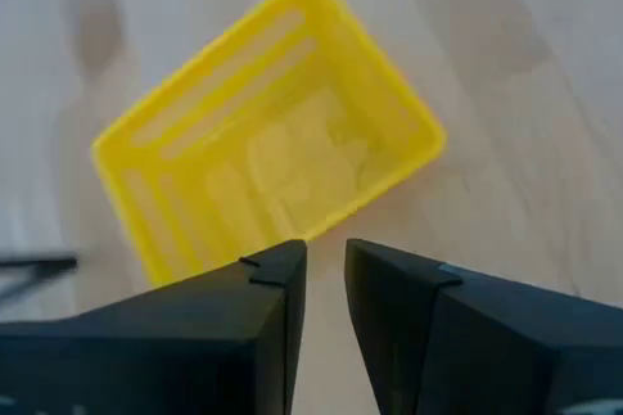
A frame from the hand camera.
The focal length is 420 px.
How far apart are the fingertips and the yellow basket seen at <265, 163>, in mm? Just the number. 169
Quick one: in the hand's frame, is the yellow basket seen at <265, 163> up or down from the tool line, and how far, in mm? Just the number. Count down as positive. 23
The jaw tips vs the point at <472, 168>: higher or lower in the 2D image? lower
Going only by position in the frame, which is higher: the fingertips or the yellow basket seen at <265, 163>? the yellow basket seen at <265, 163>
